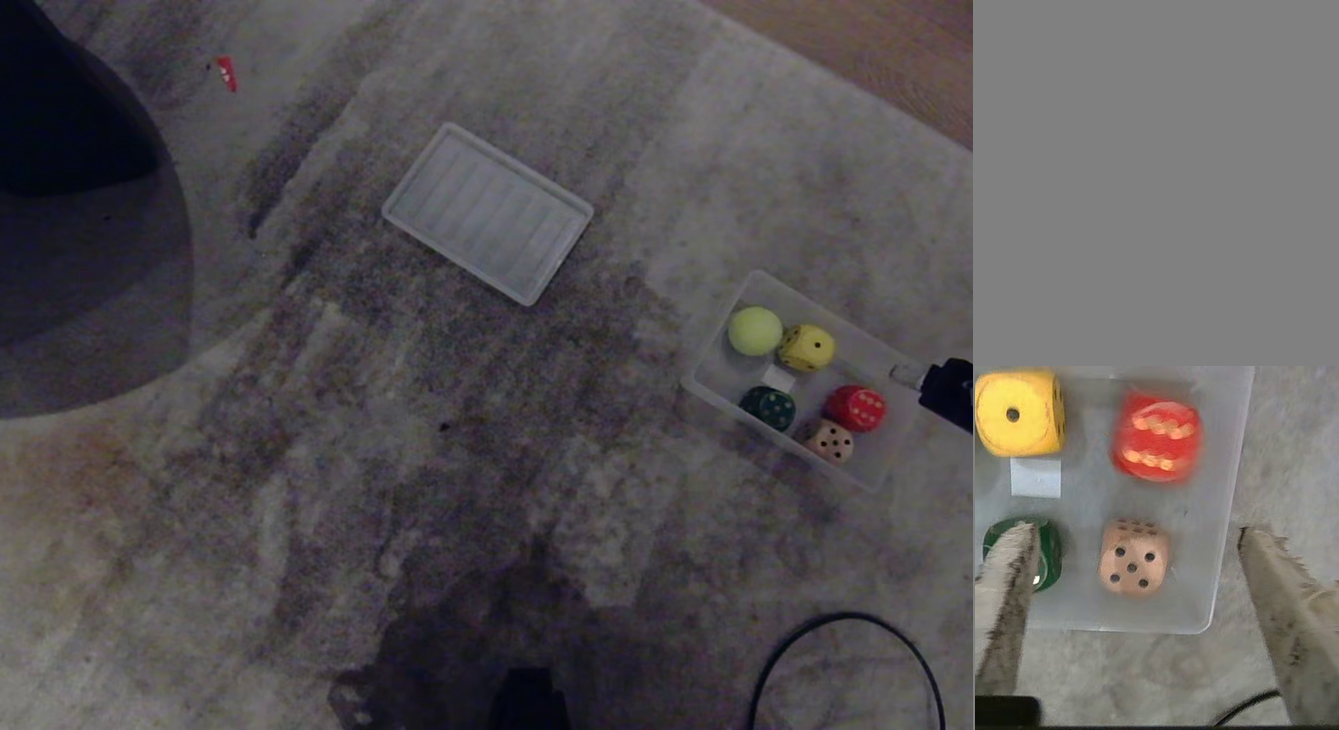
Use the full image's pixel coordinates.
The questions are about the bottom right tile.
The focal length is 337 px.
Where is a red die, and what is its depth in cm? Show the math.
Location: (1157, 437)
Edge pixels: (1115, 430), (1200, 447)
Apparent size = sqrt((1200 - 1115)^2 + (447 - 430)^2) = 87 px
Physical size: about 5.9 cm
Distance = focal length * physical size / apparent size = 337 * 5.9 / 87 = 22.9 cm
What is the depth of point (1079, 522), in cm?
29.5
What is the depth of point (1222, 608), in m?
0.322
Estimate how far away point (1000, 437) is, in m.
0.223
